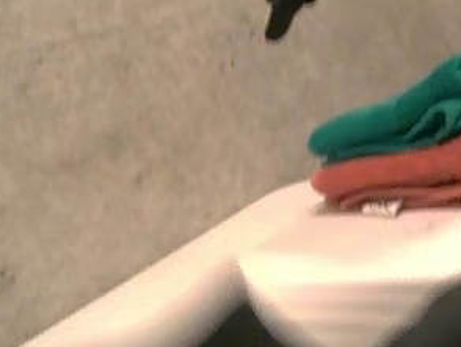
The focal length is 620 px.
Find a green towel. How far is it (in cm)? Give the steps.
Position in the image: (442, 107)
Edge pixels: (397, 95), (424, 147)
Span in pixels = sqrt((424 - 397)^2 + (147 - 95)^2) = 59 px
Actual span ≈ 5.5 cm
Depth = focal length * actual span / span in pixels = 620 * 5.5 / 59 = 57.8 cm
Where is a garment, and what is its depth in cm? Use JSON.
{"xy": [457, 173], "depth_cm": 54.3}
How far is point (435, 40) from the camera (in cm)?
145.0
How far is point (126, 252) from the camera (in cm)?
75.9
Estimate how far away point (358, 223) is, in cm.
61.7
